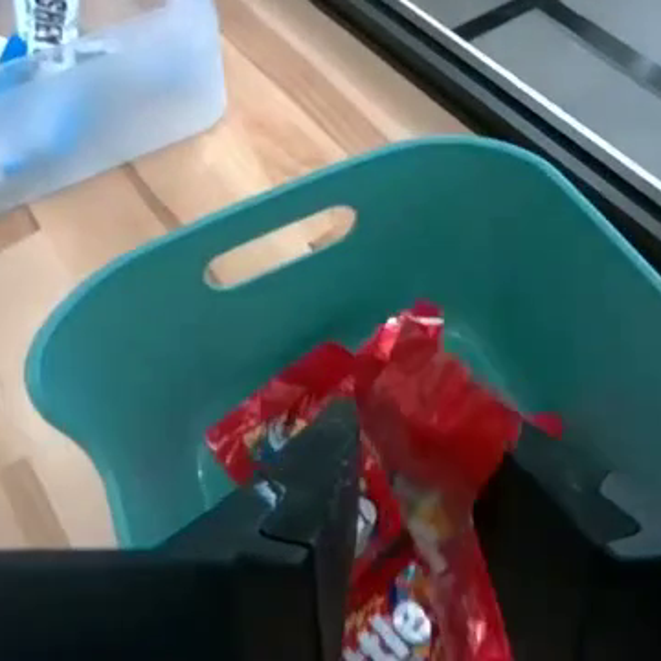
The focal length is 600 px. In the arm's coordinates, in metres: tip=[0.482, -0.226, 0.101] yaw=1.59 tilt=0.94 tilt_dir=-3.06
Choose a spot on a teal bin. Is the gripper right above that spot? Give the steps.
Teal bin: pixel (647, 423)
Going straight down, the gripper lands at: (426, 428)
Error right in the image ~ 0.060 m
Error up in the image ~ 0.022 m
Image right, in the arm's axes = (cos(yaw), sin(yaw)) = (cos(1.59), sin(1.59)) = (-0.019, 1.000)
Image up, in the arm's axes = (-sin(yaw), cos(yaw)) = (-1.000, -0.019)
Move = error right * image right + error up * image up = 0.060 * (-0.019, 1.000) + 0.022 * (-1.000, -0.019) = (-0.023, 0.060) m
New position = tip + move = (0.482, -0.226) + (-0.023, 0.060) = (0.459, -0.166) m
Distance to move = sqrt((-0.023)**2 + 0.060**2) = 0.064 m
Lined up (within 0.02 m)? 0.064 >= 0.02, so no
